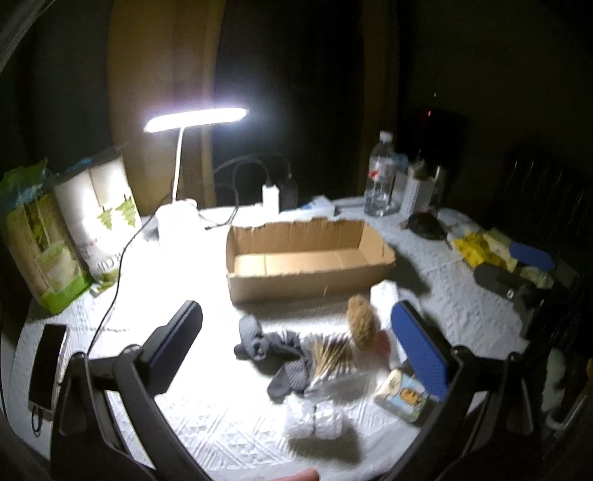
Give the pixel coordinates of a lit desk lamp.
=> x=193, y=118
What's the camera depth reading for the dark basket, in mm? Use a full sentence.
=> I can't tell, because I don't see any dark basket.
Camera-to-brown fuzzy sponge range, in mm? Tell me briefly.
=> Roughly 246 mm.
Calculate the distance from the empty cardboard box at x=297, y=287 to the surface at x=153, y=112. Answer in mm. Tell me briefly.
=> The distance is about 507 mm.
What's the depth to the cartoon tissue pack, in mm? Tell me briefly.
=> About 194 mm.
